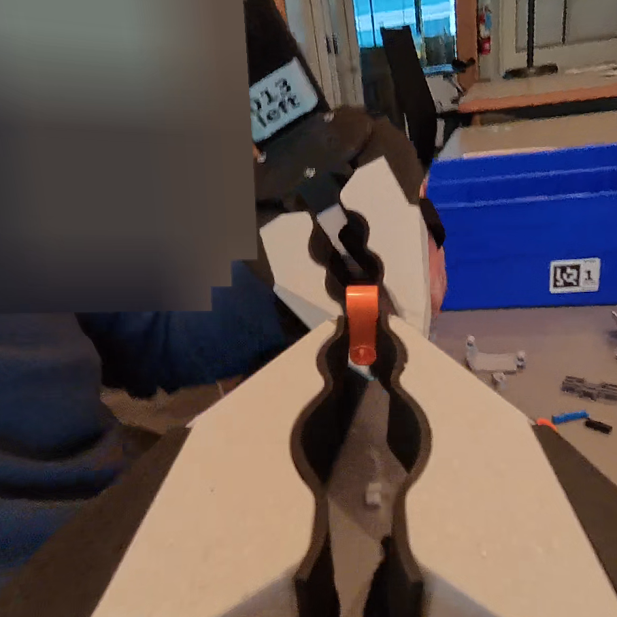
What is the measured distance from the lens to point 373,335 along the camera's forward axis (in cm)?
14.4

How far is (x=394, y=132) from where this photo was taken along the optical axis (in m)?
0.26

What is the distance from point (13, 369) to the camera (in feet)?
0.96

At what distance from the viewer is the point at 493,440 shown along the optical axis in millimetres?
87

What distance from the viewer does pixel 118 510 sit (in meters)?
0.08

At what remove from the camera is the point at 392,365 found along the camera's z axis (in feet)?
0.39

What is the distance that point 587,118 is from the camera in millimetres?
1643

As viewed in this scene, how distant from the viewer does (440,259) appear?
29.1 centimetres

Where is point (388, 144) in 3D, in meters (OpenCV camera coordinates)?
(0.039, -0.072, 0.258)

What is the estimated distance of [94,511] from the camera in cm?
7.9
